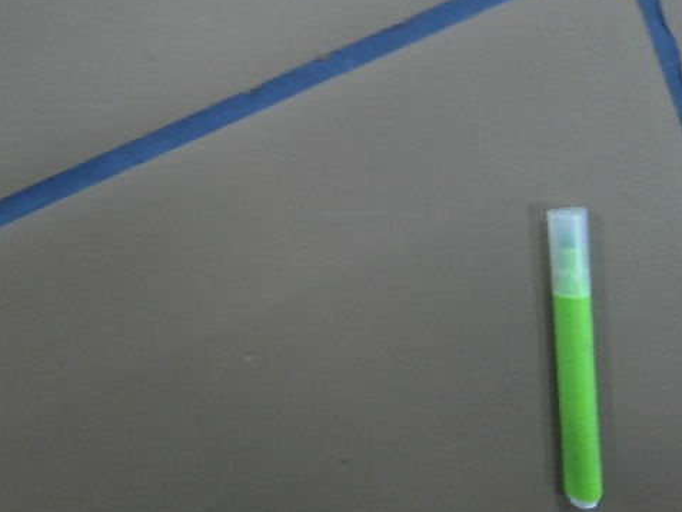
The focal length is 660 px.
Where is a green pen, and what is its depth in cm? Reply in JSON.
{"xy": [575, 372], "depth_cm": 28.7}
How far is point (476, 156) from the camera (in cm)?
28.0
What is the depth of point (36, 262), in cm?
27.0
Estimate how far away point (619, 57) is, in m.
0.280
